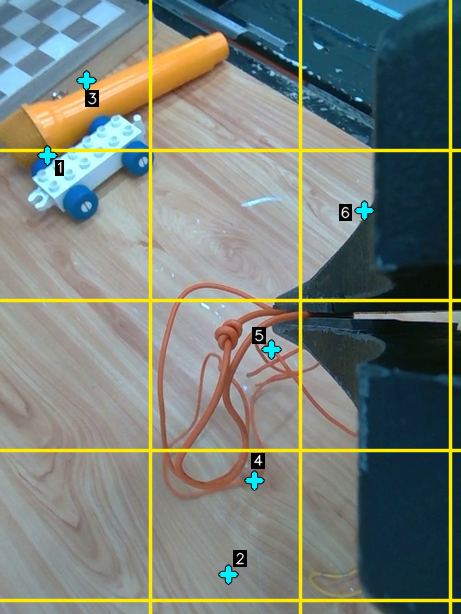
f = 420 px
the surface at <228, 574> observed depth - 244 mm.
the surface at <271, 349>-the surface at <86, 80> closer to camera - The surface at <271, 349>.
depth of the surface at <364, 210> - 345 mm.
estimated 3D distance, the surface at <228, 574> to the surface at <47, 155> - 351 mm.
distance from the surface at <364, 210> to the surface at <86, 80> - 307 mm.
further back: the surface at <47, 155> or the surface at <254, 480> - The surface at <47, 155>.
